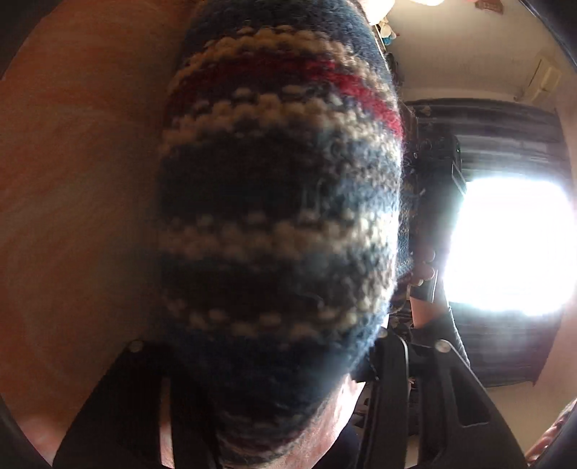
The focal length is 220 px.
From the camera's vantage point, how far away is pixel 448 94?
168.8 cm

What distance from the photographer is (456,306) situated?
6.057 ft

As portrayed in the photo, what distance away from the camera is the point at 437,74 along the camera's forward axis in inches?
60.79

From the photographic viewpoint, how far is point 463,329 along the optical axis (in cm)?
173.7

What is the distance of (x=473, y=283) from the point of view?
180.2 cm

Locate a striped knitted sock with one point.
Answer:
[281, 202]

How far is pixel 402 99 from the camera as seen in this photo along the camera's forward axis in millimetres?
2000
